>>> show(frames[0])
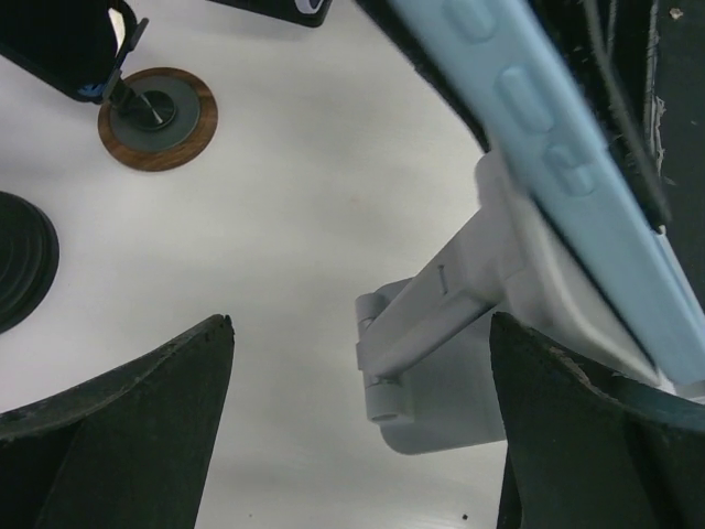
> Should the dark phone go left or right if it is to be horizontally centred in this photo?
right
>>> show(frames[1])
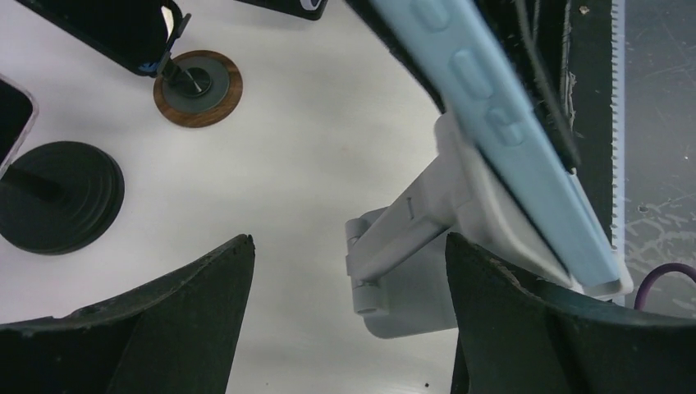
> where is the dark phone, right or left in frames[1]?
left
